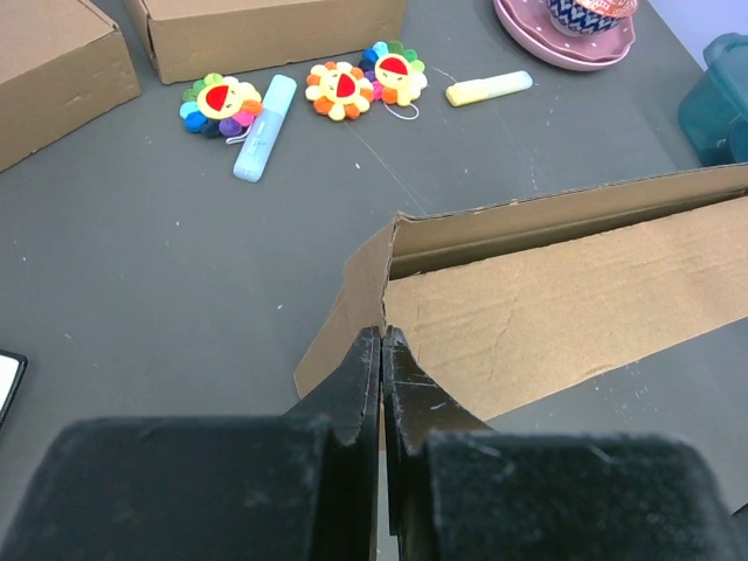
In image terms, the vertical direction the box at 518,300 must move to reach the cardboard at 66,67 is up.
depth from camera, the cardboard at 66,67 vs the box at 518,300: farther
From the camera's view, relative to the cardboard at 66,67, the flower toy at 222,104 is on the right.
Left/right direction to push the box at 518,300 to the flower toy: left.
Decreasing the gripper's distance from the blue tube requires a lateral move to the left.
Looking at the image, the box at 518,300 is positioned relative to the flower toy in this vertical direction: down.
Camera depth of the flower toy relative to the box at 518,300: farther.
